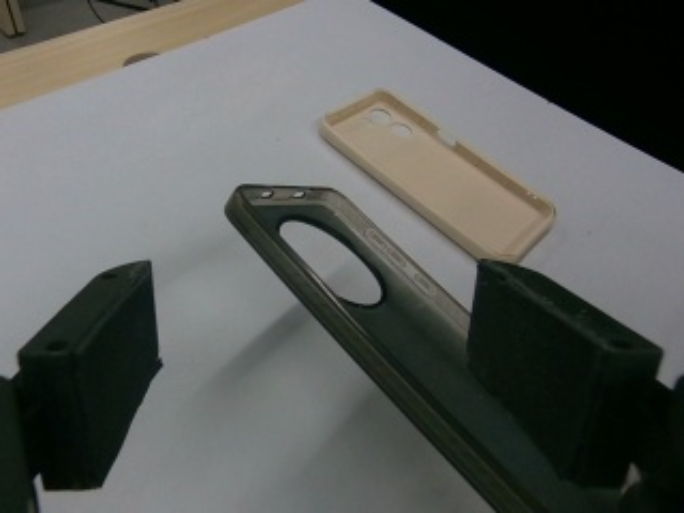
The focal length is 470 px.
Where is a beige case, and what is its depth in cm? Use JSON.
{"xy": [492, 216], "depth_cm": 31.4}
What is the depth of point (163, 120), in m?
0.333
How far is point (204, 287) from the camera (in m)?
0.259
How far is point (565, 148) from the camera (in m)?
0.374
